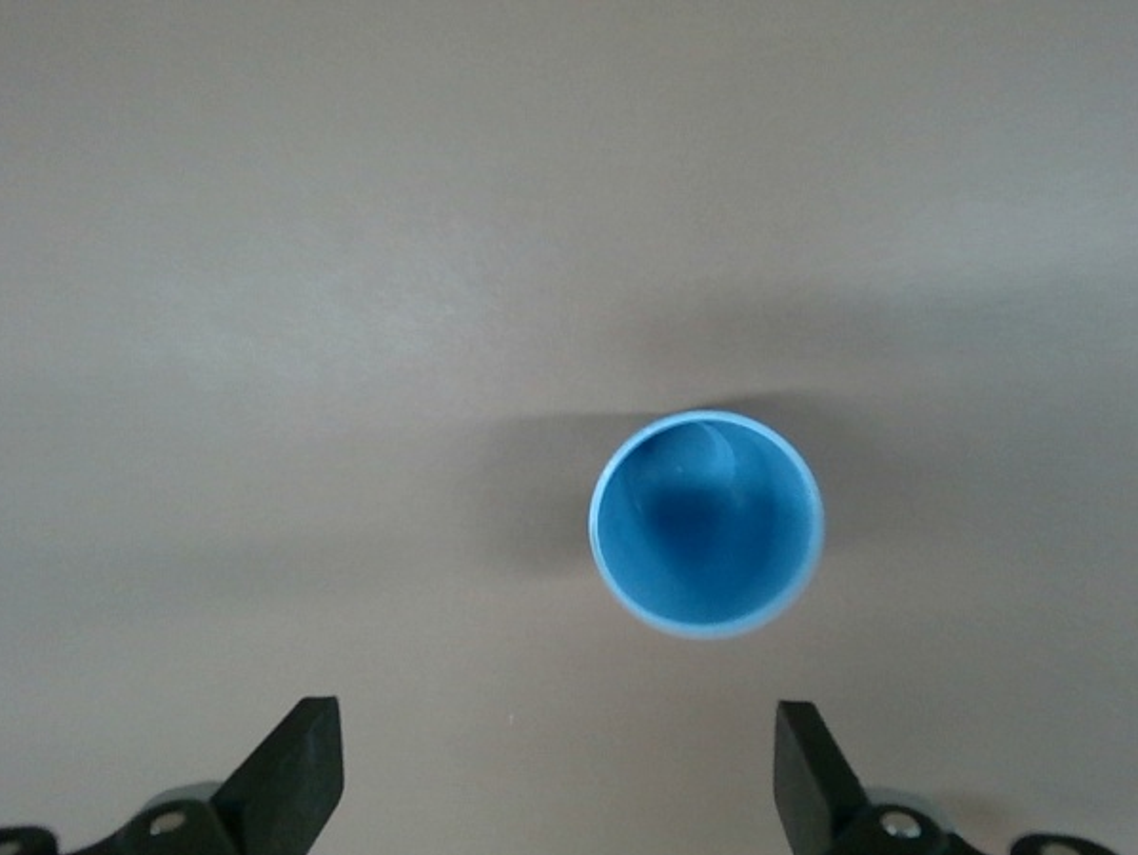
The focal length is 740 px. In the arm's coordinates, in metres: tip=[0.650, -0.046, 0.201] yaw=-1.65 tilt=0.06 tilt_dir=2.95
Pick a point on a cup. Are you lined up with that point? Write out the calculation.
Cup: pixel (705, 509)
Going straight down, the gripper lands at: (585, 529)
Gap right in the image ≈ 0.058 m
Gap up in the image ≈ 0.010 m
Image right, in the arm's axes = (cos(yaw), sin(yaw)) = (cos(-1.65), sin(-1.65)) = (-0.079, -0.997)
Image up, in the arm's axes = (-sin(yaw), cos(yaw)) = (0.997, -0.079)
Move = gap right × image right + gap up × image up = 0.058 × (-0.079, -0.997) + 0.010 × (0.997, -0.079) = (0.005, -0.059) m
New position = tip + move = (0.650, -0.046) + (0.005, -0.059) = (0.655, -0.105) m
Length of the move = √(0.005² + (-0.059)²) = 0.059 m
Lined up (within 0.02 m)? 0.059 ≥ 0.02, so no
